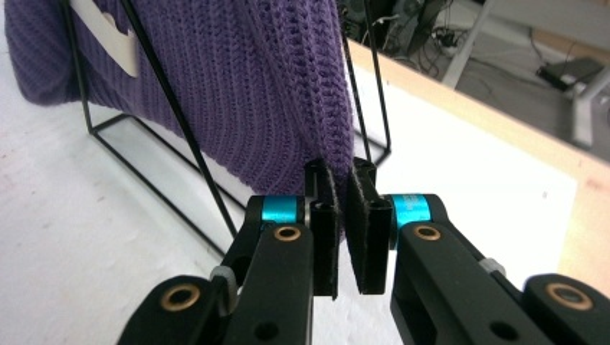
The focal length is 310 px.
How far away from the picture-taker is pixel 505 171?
271 mm

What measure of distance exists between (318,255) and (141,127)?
23.2 centimetres

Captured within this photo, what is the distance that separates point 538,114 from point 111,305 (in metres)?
1.784

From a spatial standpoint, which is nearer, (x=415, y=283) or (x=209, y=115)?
(x=415, y=283)

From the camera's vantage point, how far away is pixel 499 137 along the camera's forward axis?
31.4 cm

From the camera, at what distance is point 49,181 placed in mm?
217

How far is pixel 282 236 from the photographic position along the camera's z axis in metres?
0.069

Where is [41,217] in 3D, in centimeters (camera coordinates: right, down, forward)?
(-17.0, 2.9, 20.0)

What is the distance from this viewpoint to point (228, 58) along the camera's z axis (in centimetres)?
10.3

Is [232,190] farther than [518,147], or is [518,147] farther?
[518,147]

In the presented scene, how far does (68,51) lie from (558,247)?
34.2 centimetres

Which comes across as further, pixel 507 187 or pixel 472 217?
pixel 507 187

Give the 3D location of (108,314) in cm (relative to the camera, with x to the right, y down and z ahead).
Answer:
(-10.7, 7.7, 16.9)

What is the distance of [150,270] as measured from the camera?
18.6 cm

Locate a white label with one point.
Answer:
(115, 43)

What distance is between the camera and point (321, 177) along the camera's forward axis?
0.093m

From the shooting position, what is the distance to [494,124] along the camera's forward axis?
331 mm

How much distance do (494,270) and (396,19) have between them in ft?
5.618
